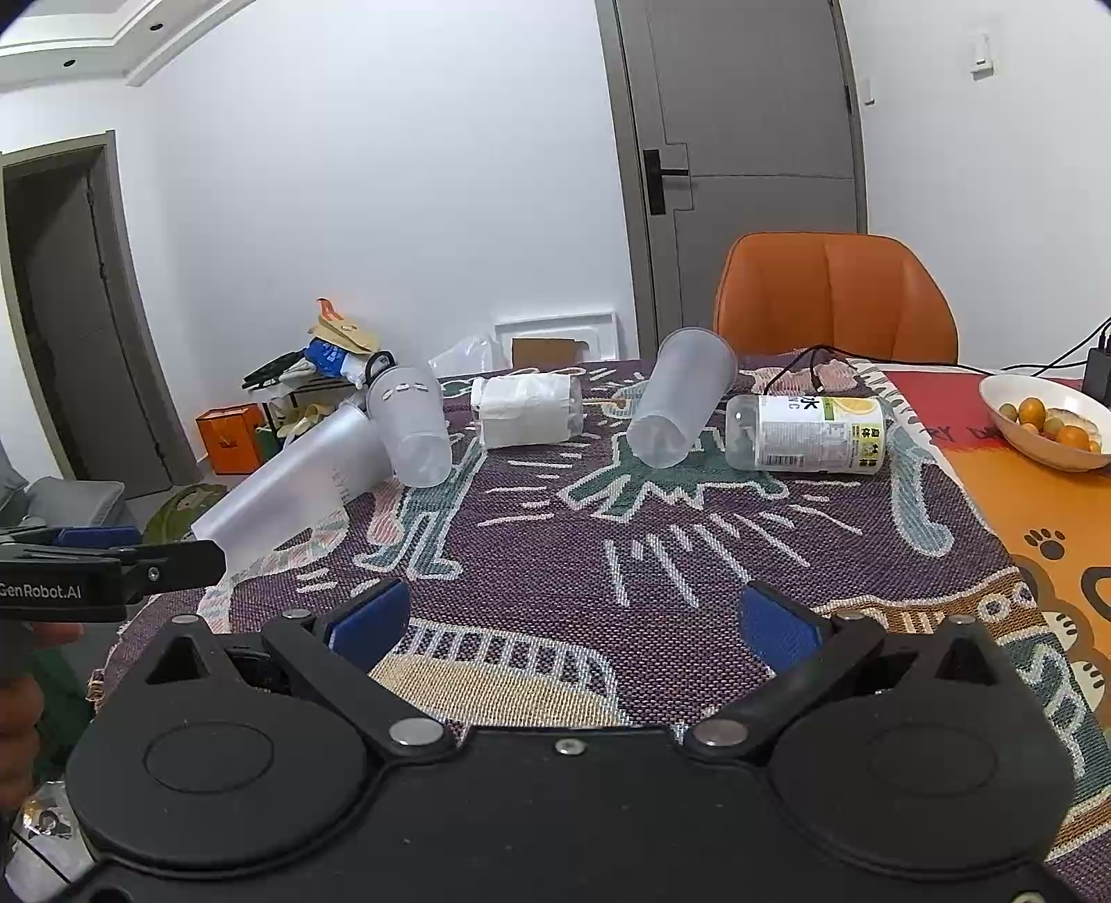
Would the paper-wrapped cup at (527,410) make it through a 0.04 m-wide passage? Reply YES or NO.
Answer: NO
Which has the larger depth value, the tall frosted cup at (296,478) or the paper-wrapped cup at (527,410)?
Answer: the paper-wrapped cup
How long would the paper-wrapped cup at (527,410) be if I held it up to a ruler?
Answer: approx. 0.098 m
